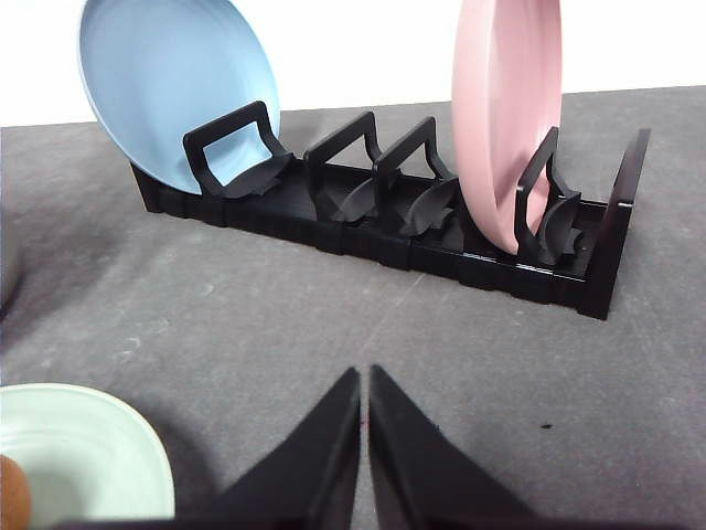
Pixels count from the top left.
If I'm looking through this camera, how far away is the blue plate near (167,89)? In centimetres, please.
44.7 cm
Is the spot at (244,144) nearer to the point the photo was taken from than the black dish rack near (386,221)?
no
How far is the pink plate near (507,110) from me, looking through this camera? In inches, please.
14.2 in
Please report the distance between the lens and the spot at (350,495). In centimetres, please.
9.9 cm
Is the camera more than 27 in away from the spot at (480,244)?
no
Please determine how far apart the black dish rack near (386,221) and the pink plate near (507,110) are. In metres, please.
0.119 m
